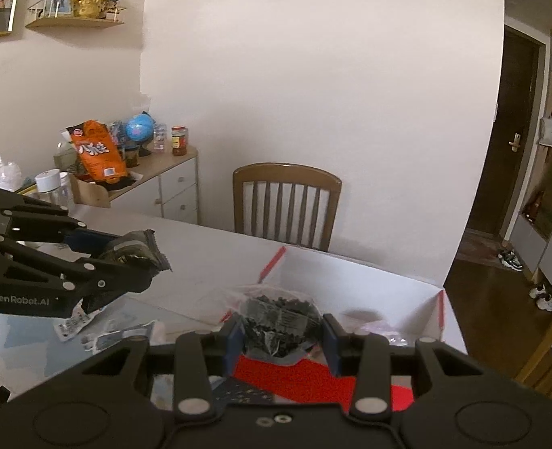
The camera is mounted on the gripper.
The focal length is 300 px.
point (405, 103) distance from lens ... 101 cm.
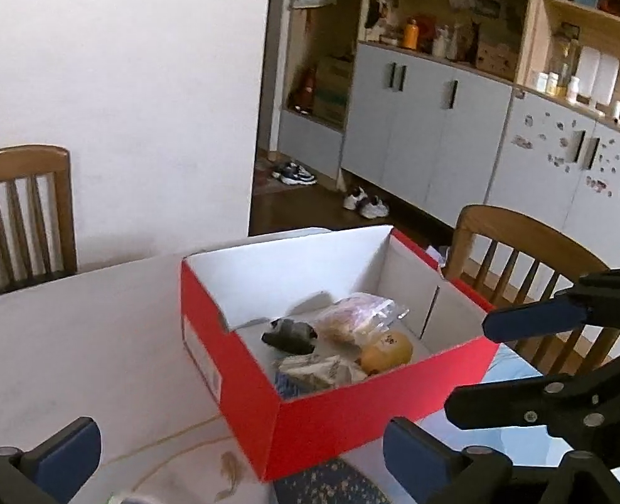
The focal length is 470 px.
point (420, 295) distance from lens ... 58 cm.
